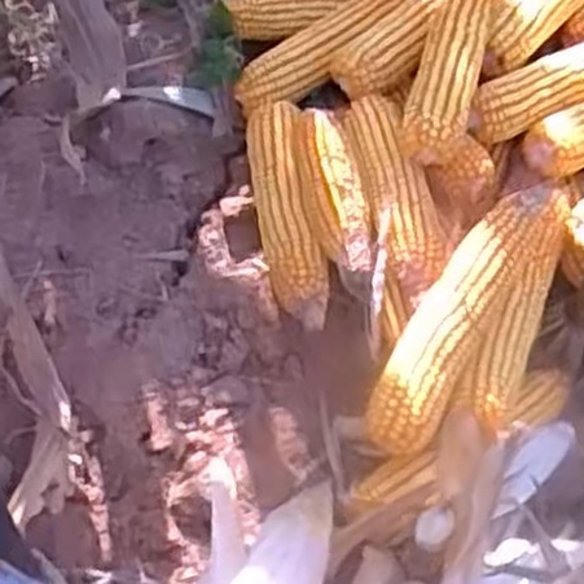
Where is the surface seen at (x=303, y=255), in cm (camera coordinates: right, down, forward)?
(1.0, -3.1, 83.6)

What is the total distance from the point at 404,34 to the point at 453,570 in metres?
0.475

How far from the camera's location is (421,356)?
770 mm

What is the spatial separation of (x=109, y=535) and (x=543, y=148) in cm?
47.9

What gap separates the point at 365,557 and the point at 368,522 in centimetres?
2.9

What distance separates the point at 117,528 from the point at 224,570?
10.1cm

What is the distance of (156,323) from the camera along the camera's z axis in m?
0.857

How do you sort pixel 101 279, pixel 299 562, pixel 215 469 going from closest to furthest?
pixel 299 562, pixel 215 469, pixel 101 279

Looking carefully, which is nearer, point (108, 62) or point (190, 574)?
point (190, 574)

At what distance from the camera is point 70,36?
95.2 cm

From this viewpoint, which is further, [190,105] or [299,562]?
[190,105]

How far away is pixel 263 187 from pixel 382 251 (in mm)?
128

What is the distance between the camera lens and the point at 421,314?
2.559 ft

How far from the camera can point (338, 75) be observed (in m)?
0.897

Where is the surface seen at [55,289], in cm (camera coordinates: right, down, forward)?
(-19.6, -0.3, 84.4)

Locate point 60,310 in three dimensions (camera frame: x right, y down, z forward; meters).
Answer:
(-0.191, 0.014, 0.843)

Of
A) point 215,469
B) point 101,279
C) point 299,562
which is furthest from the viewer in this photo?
point 101,279

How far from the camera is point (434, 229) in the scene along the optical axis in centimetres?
83.3

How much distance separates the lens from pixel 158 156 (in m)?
0.908

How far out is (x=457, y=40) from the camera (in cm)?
83.3

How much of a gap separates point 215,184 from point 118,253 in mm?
111

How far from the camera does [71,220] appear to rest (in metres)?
0.868
